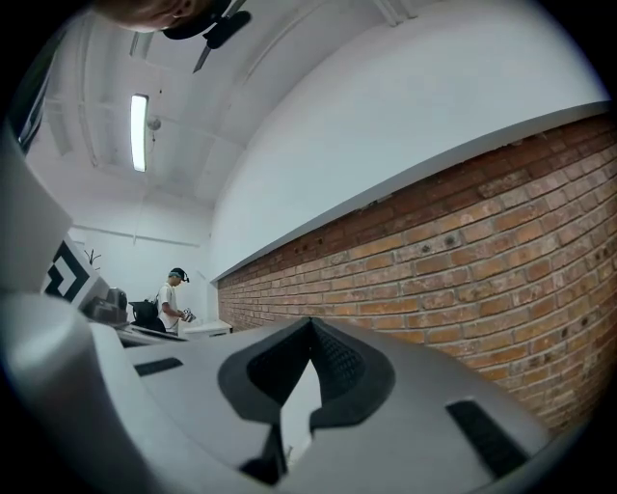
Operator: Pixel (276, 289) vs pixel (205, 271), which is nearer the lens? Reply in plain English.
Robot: Pixel (276, 289), I think.
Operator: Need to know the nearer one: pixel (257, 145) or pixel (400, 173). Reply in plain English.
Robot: Closer: pixel (400, 173)
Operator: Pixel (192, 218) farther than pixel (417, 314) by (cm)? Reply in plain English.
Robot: It's 226.4 centimeters deeper.
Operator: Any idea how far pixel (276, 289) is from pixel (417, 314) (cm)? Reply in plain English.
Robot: The distance is about 87.3 centimeters.
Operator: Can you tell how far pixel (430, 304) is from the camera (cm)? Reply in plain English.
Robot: 39.0 centimeters or so.
